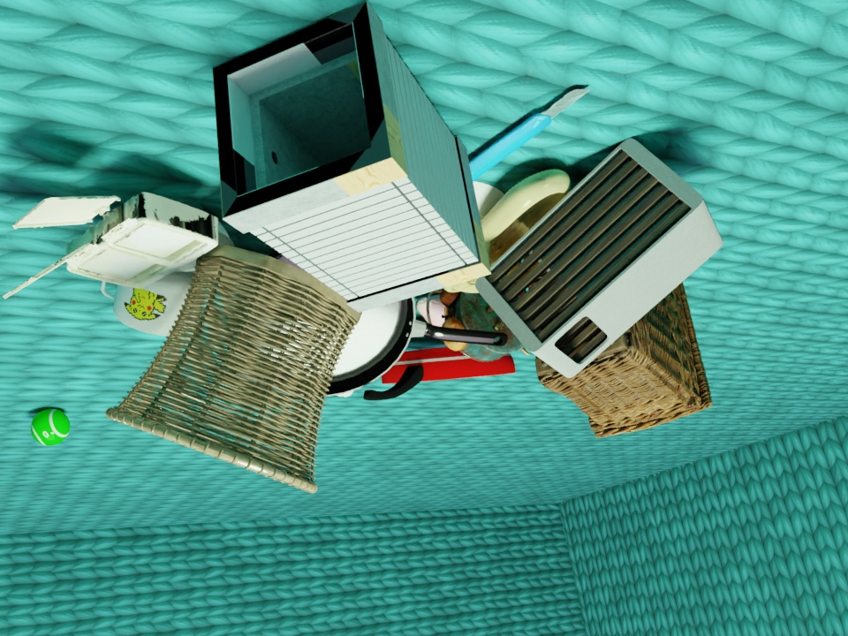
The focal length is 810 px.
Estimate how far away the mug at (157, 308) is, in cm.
94.2
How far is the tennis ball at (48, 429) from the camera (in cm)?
143.9
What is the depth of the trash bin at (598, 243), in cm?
89.3
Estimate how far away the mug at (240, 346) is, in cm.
113.2
